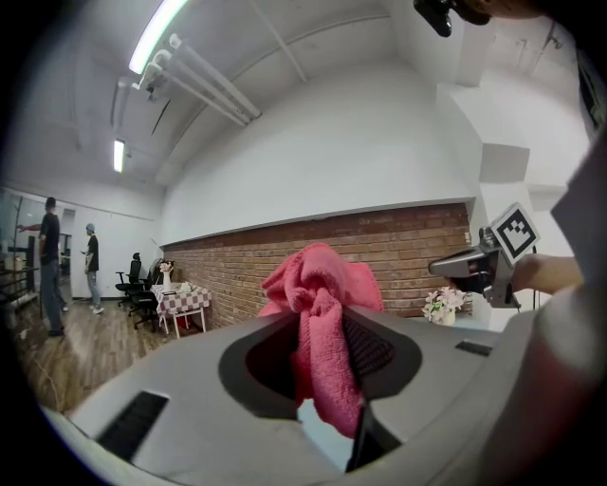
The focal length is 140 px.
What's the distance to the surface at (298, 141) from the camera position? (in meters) approx. 0.985m
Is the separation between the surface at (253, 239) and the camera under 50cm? no
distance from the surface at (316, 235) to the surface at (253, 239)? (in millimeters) approx. 608mm
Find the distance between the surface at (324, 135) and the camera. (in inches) approx. 35.2in
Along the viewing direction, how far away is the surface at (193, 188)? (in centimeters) approx. 173.5cm
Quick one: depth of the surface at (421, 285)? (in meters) approx. 0.686m
